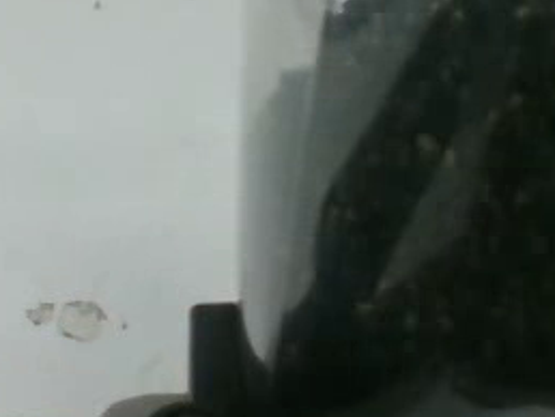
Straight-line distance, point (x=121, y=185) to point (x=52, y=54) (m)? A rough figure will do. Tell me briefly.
0.06 m

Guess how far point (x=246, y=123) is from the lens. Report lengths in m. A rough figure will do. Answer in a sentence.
Point (x=246, y=123) sits about 0.36 m away.

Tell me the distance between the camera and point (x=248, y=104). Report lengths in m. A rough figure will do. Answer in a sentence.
The camera is 0.37 m from point (x=248, y=104).

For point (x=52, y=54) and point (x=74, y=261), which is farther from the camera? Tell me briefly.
point (x=52, y=54)

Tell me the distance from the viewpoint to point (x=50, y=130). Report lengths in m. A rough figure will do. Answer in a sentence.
Point (x=50, y=130) sits about 0.37 m away.

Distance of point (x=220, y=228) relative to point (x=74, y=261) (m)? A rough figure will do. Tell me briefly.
About 0.04 m.

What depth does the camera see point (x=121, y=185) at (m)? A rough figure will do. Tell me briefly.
Approximately 0.36 m.

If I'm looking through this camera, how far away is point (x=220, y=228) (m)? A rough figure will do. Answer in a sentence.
That's 0.34 m.

